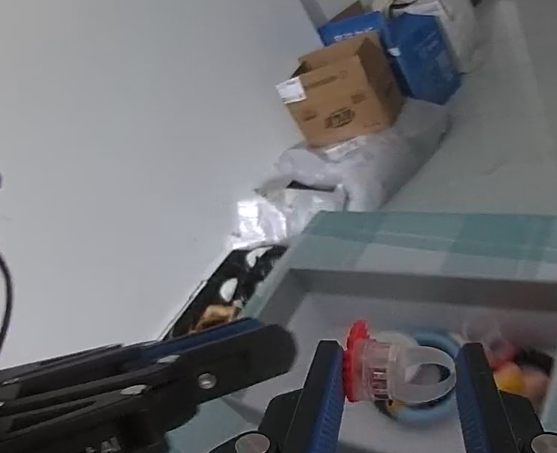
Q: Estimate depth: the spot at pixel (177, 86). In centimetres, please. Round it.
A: Around 111 centimetres.
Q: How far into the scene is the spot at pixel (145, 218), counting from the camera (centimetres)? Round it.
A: Around 110 centimetres.
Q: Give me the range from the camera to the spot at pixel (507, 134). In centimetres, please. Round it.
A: Around 108 centimetres.
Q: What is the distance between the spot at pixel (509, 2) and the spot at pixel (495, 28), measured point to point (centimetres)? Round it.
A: Around 36 centimetres.
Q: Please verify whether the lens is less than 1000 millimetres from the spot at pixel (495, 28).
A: Nope.
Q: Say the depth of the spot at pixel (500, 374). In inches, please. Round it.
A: Around 8 inches.
